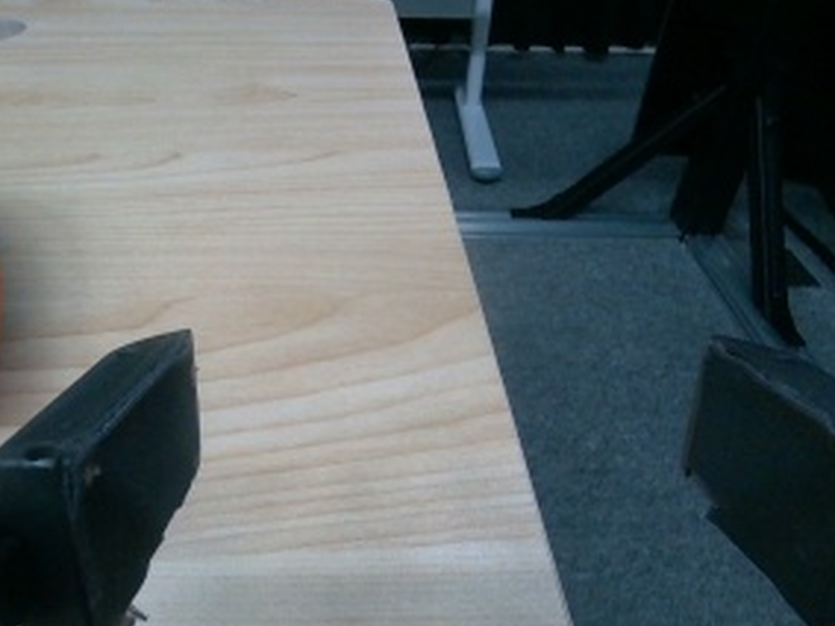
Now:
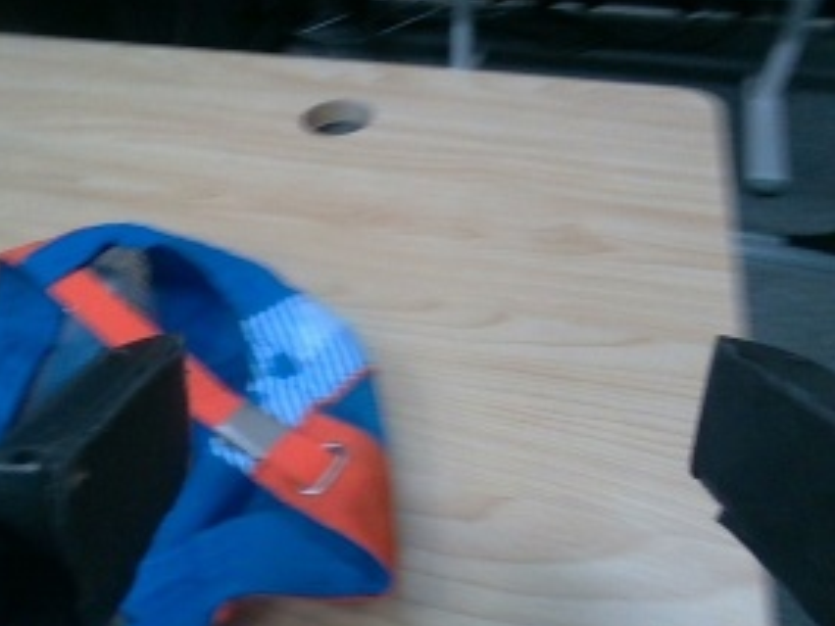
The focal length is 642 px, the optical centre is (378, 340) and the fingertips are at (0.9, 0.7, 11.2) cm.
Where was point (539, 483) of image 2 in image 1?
[223, 279]
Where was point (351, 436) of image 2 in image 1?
out of view
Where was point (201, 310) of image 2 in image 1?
out of view
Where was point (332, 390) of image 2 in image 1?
out of view
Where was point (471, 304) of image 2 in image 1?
[140, 150]
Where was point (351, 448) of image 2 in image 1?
out of view
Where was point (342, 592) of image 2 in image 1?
out of view
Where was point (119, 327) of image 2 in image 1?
out of view
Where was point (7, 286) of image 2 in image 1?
out of view
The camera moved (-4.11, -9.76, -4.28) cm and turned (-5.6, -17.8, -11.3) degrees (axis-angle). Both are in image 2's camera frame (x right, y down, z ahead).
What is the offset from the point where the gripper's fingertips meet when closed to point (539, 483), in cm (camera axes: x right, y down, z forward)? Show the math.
In image 1: (223, 279)
Lens distortion: small
Without the rotation = (223, 279) rotated by (5.6, 17.8, 11.3) degrees = (445, 207)
Disparity in y = 207 - 483 = -276 px
Pixels from centre = 207 - 340 = -133 px
Depth = (focal length · move down - pixels from centre · move ahead) / disparity = (642 · (-9.76) - (-133) · (-4.28)) / (-276) = (-6265.92 - 569.24) / (-276) = -6835.16 / (-276) = 24.8 cm
Right of the camera = (x - centre x) · depth / focal length = (539 - 378) · 24.8 / 642 = 6.2 cm
Down from the camera = (y - centre y) · depth / focal length = (483 - 340) · 24.8 / 642 = 5.5 cm
From the fingertips = (right, down, depth) - fingertips = (6.2, 5.5, 24.8) - (0.9, 0.7, 11.2) = (5.3, 4.8, 13.6) cm
Between the fingers? no
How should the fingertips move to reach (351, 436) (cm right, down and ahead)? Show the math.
In image 1: out of view, so can't triangulate
Estimated depth ≈ 21.3 cm
Right of the camera = (x - centre x) · depth / focal length = (351 - 378) · 21.3 / 642 = -0.9 cm
Down from the camera = (y - centre y) · depth / focal length = (436 - 340) · 21.3 / 642 = 3.2 cm
From the fingertips = (right, down, depth) - fingertips = (-0.9, 3.2, 21.3) - (0.9, 0.7, 11.2) = (-1.8, 2.5, 10.1) cm
Between the fingers? no
